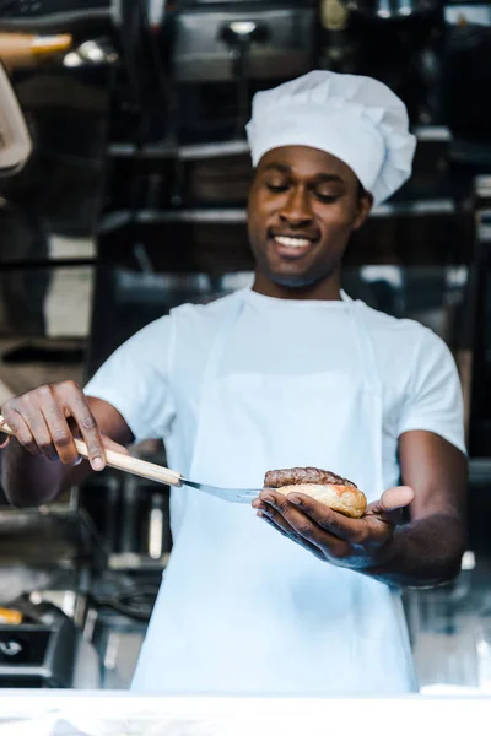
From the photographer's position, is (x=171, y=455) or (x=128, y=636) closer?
(x=171, y=455)

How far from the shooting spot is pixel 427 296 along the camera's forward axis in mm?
2512

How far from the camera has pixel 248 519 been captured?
1.65 metres

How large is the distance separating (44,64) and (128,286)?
1.75ft

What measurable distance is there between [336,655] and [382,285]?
43.1 inches

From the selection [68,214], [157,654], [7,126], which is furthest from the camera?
[68,214]

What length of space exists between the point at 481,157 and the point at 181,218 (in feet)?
2.01

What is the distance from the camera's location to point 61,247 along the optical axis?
2.52 meters

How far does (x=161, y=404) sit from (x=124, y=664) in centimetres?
94

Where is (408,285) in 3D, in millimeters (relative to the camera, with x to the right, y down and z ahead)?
(343, -175, 2508)

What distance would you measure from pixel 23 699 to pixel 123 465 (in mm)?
331

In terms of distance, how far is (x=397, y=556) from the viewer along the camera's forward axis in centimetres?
149

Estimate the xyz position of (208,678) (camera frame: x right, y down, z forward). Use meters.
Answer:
(-0.05, 0.41, 1.55)

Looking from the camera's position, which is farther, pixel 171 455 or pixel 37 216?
pixel 37 216

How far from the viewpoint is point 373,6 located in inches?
83.7

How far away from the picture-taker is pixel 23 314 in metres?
2.56

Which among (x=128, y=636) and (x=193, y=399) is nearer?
(x=193, y=399)

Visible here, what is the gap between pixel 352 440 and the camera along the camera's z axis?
1.69 metres

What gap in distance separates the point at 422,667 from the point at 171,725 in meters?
1.51

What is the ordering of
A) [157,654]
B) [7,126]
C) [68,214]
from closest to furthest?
[157,654]
[7,126]
[68,214]

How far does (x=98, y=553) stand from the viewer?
8.75 feet

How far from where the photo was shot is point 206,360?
1.82 metres

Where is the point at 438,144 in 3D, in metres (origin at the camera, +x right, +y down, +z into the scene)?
(0.37, -0.43, 2.27)
